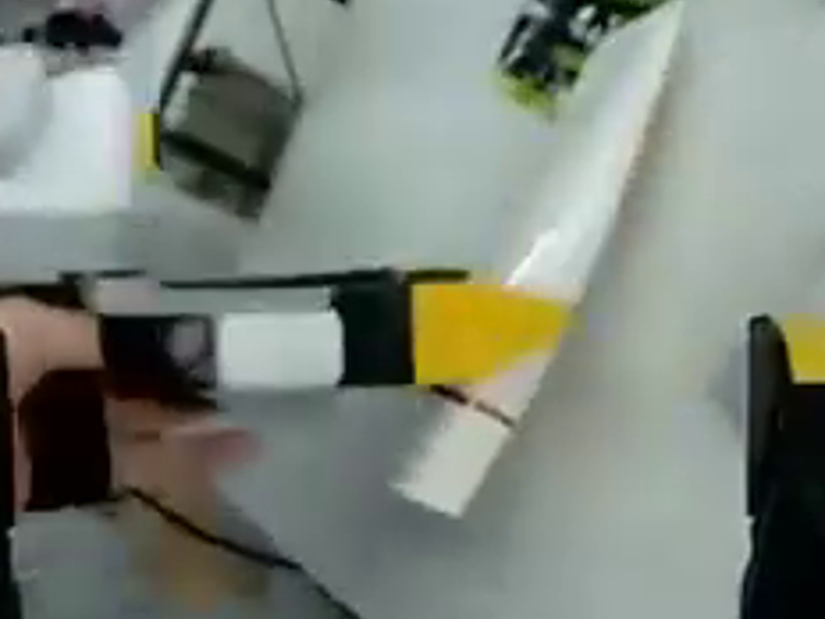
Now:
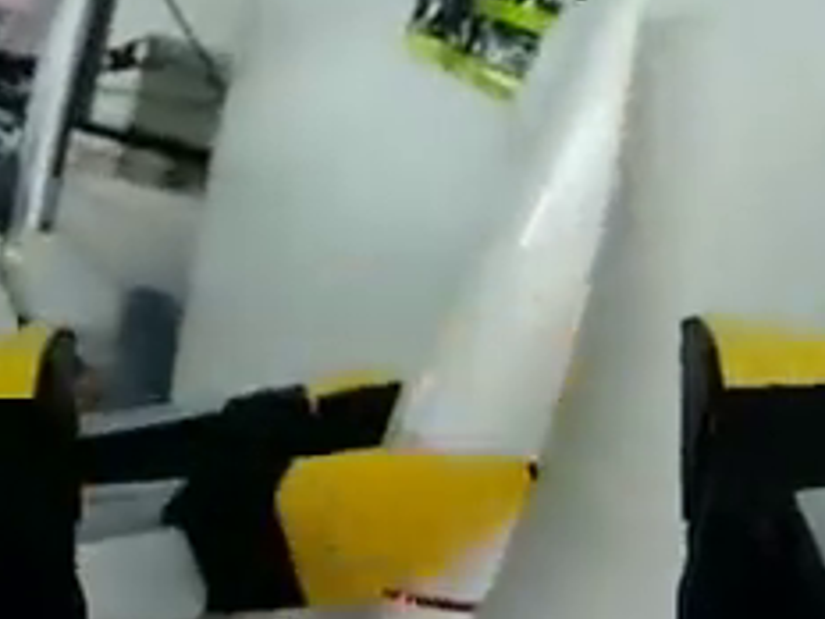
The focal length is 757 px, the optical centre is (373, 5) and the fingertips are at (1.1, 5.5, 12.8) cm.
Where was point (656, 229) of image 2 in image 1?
[654, 231]
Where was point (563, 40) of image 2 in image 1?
[598, 72]
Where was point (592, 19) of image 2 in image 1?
[623, 59]
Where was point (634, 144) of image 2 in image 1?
[655, 165]
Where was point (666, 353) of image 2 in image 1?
[651, 321]
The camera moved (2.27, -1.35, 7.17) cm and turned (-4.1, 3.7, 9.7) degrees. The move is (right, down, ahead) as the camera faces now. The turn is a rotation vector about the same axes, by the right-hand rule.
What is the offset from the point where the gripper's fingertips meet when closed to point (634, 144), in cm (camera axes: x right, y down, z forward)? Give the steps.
Match in image 1: (655, 165)
Lens distortion: large, but it has little effect on this depth
With the camera's turn undone = (655, 165) rotated by (4.1, -3.7, -9.7) degrees = (616, 63)
Disparity in y = 63 - 144 = -81 px
Pixels from centre = 63 - 5 = 58 px
Depth = (focal length * move down - pixels from centre * move ahead) / disparity = (757 * (-1.35) - 58 * 7.17) / (-81) = (-1021.95 - 415.86) / (-81) = -1437.81 / (-81) = 17.8 cm
Right of the camera: about 6.5 cm
Down from the camera: about 3.4 cm
From the fingertips = (right, down, depth) - fingertips = (6.5, 3.4, 17.8) - (1.1, 5.5, 12.8) = (5.4, -2.1, 5.0) cm
Would closing now pinch that exact spot? no
